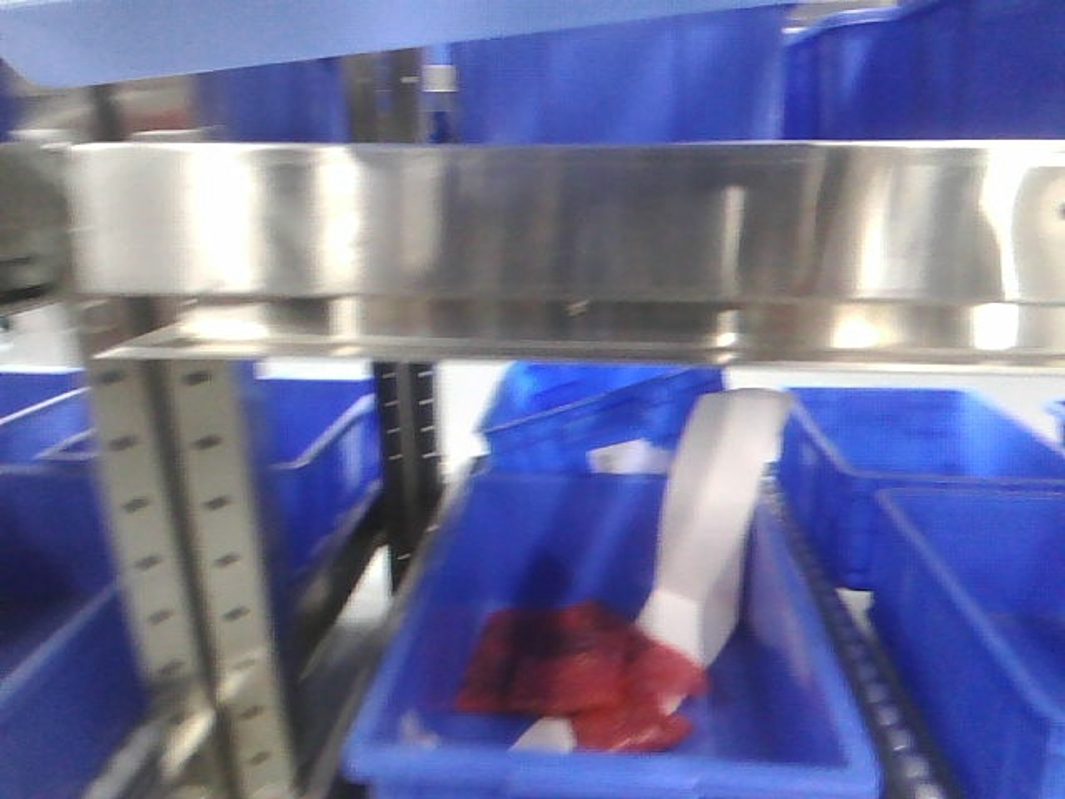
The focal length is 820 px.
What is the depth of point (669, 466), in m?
1.017
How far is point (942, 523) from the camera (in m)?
0.972
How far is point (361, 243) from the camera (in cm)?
38.4
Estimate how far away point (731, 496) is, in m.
0.928
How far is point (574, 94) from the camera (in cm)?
84.1
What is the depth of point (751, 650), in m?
0.916
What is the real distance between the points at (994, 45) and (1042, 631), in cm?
66.7
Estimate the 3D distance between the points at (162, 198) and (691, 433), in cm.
71.1
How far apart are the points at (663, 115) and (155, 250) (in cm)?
58.9
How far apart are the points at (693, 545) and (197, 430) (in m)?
0.592
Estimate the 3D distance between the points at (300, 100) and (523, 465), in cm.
55.1
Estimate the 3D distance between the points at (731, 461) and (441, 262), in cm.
62.6
